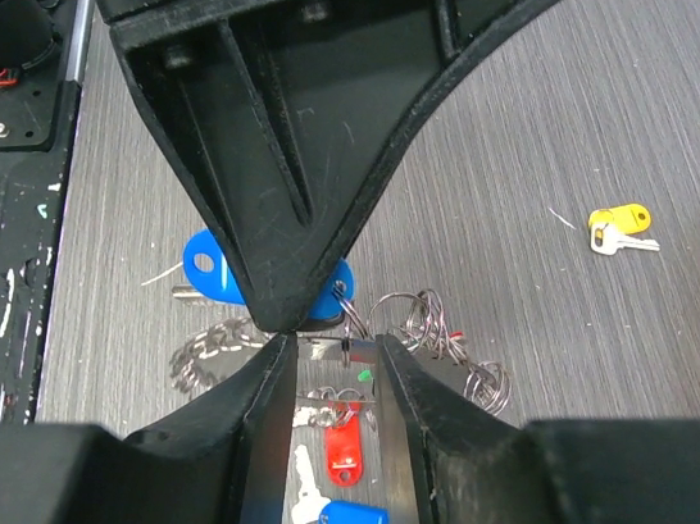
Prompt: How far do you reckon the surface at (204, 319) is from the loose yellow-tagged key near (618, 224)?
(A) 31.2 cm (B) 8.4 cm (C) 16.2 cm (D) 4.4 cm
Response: A

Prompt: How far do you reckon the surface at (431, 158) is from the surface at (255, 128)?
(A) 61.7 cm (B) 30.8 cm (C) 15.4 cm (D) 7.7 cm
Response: B

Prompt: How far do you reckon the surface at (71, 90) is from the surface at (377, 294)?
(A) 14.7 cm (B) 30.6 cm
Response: B

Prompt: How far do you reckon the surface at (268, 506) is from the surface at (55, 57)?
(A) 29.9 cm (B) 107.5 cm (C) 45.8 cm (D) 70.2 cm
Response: C

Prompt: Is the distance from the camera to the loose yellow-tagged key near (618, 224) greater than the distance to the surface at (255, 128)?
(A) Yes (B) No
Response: A

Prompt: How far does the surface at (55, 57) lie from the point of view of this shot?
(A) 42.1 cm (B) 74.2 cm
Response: A

